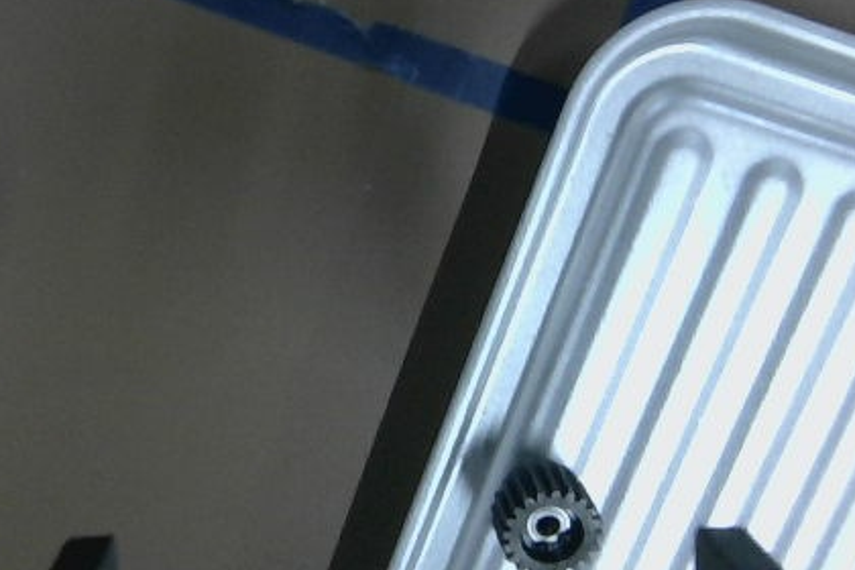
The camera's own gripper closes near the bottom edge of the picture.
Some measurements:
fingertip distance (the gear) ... 51 mm
